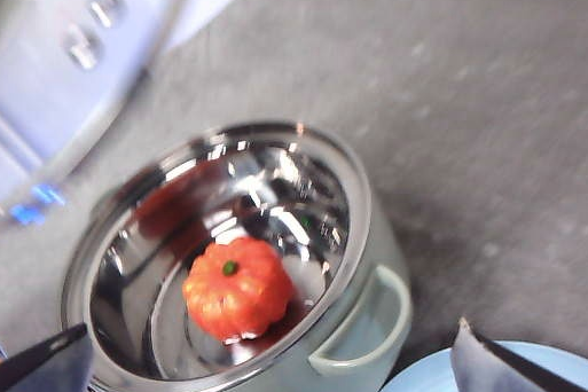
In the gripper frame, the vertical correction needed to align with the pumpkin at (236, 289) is 9 cm down.
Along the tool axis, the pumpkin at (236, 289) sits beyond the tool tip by 21 cm.
